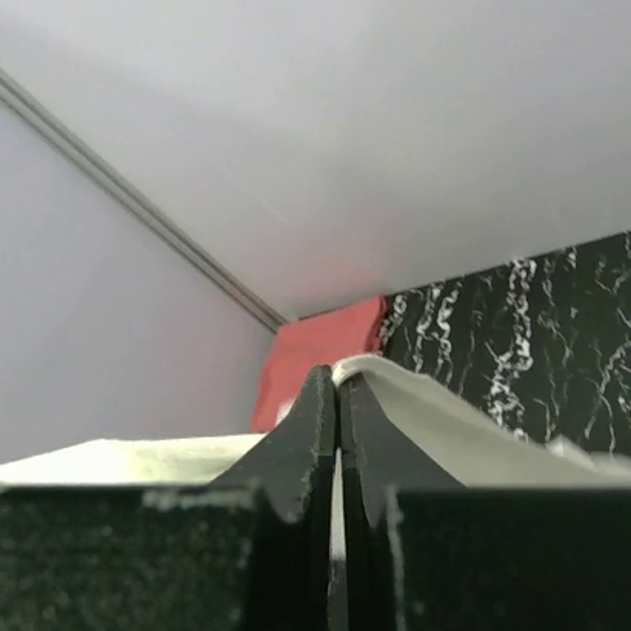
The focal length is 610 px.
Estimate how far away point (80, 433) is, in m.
0.94
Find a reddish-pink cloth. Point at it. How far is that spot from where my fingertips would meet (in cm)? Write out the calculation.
Where the fingertips would meet: pixel (337, 380), depth ~ 14.9 cm
Reddish-pink cloth: pixel (319, 340), depth ~ 113.9 cm
Forward = object depth - fingertip depth = 113.9 - 14.9 = 99.0 cm
Right of the fingertips ~ -4.6 cm
Down from the fingertips ~ 5.4 cm
Distance = sqrt(forward**2 + right**2 + down**2) = sqrt(99.0**2 + (-4.6)**2 + 5.4**2) = 99.3 cm
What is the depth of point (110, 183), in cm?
104.3
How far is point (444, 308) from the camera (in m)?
1.02
